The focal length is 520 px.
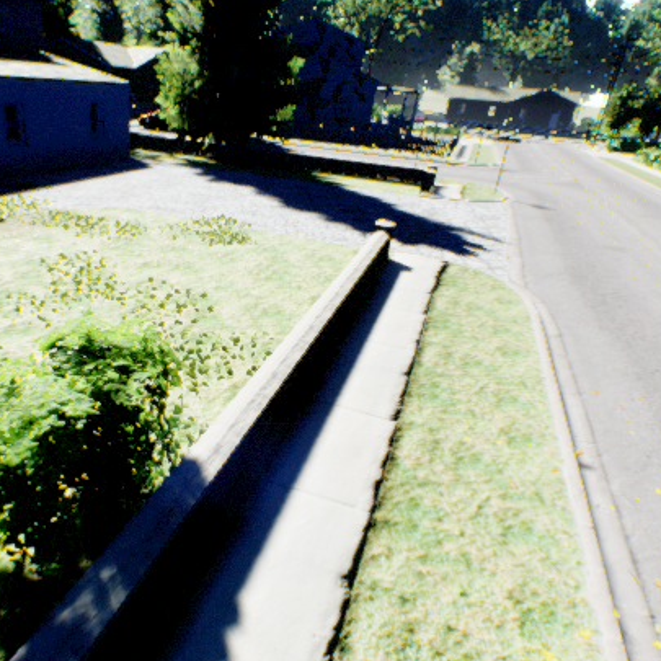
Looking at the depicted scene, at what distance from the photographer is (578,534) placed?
18.1 feet

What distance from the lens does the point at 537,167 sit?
4096 centimetres

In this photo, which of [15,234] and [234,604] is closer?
[234,604]

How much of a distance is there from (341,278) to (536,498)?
497 cm

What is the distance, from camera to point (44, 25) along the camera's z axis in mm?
56257

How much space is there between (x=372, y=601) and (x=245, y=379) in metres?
3.82

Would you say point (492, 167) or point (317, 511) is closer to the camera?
point (317, 511)

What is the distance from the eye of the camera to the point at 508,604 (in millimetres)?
4576

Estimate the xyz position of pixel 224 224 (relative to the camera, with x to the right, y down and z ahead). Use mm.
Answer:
(-3257, -3185, 15427)

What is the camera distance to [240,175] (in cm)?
2423

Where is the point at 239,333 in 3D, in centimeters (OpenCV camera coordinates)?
(-161, 6, 883)

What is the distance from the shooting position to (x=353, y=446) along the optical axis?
6260 millimetres

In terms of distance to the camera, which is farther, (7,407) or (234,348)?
(234,348)

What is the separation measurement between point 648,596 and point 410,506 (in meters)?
2.15

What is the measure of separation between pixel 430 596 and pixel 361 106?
1865 inches

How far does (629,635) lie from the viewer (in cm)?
467

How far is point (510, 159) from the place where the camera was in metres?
45.4

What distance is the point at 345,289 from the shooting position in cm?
914

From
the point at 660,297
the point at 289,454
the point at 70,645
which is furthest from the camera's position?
the point at 660,297

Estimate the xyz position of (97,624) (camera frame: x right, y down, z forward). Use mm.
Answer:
(-1445, 1811, 3022)

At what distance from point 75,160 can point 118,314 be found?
17179 millimetres

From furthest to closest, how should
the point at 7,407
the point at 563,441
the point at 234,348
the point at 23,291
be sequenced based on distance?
the point at 23,291 → the point at 234,348 → the point at 563,441 → the point at 7,407

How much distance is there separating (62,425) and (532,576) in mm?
4219
